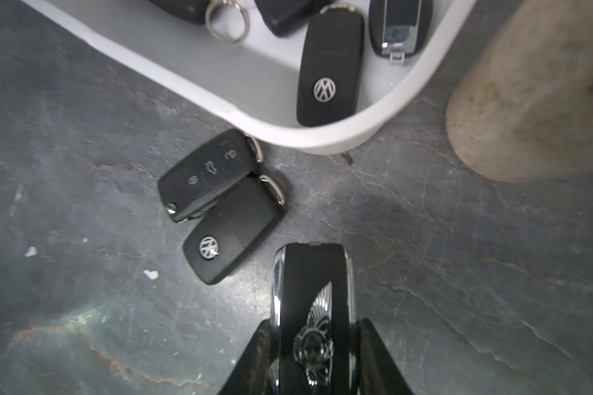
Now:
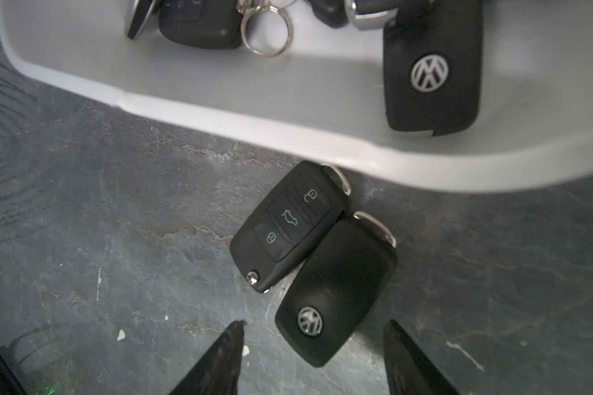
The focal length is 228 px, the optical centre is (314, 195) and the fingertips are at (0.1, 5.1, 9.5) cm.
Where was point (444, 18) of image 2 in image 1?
[337, 57]
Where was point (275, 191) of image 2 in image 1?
[205, 145]
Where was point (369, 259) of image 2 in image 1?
[261, 209]
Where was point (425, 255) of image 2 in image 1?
[304, 217]
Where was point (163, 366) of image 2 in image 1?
[72, 284]
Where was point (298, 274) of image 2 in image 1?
[208, 212]
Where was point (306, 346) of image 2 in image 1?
[202, 266]
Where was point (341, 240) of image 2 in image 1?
[245, 192]
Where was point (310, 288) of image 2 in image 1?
[214, 223]
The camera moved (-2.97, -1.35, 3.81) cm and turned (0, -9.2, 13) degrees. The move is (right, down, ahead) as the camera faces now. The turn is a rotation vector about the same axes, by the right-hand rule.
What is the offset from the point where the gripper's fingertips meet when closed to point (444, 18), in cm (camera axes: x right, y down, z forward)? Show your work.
In image 1: (337, 57)
Lens distortion: small
Corrected for the turn = (337, 57) rotated by (0, 9.2, -13) degrees = (342, 49)
Disparity in x = 342 - 444 = -102 px
Pixels from centre = 342 - 314 = 28 px
Depth = (focal length · move right - pixels from centre · move ahead) / disparity = (228 · (-2.97) - 28 · 3.81) / (-102) = (-677.16 - 106.68) / (-102) = -783.84 / (-102) = 7.7 cm
Right of the camera ≈ 4.4 cm
Down from the camera ≈ -5.6 cm
Offset = (right, down, depth) - fingertips = (4.4, -5.6, 7.7) - (0.1, 5.1, 9.5) = (4.3, -10.7, -1.8) cm
Between the fingers? no
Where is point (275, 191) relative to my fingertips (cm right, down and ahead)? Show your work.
In image 1: (205, 145)
Lens distortion: small
Corrected for the turn = (205, 145) rotated by (0, 9.2, -13) degrees = (239, 168)
Disparity in x = 239 - 275 = -36 px
Pixels from centre = 239 - 314 = -75 px
Depth = (focal length · move right - pixels from centre · move ahead) / disparity = (228 · (-2.97) - (-75) · 3.81) / (-36) = (-677.16 - (-285.75)) / (-36) = -391.41 / (-36) = 10.9 cm
Right of the camera = (x - centre x) · depth / focal length = (275 - 314) · 10.9 / 228 = -1.9 cm
Down from the camera = (y - centre y) · depth / focal length = (191 - 195) · 10.9 / 228 = -0.2 cm
Offset = (right, down, depth) - fingertips = (-1.9, -0.2, 10.9) - (0.1, 5.1, 9.5) = (-2.0, -5.3, 1.4) cm
Between the fingers? no
